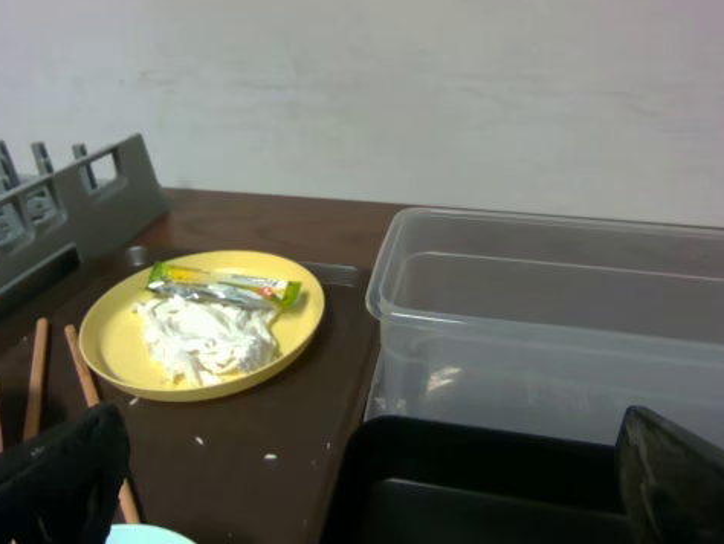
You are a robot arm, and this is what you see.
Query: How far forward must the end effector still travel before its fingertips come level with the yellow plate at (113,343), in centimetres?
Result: 25.0 centimetres
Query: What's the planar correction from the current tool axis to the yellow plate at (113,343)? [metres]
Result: left 0.197 metres and down 0.142 metres
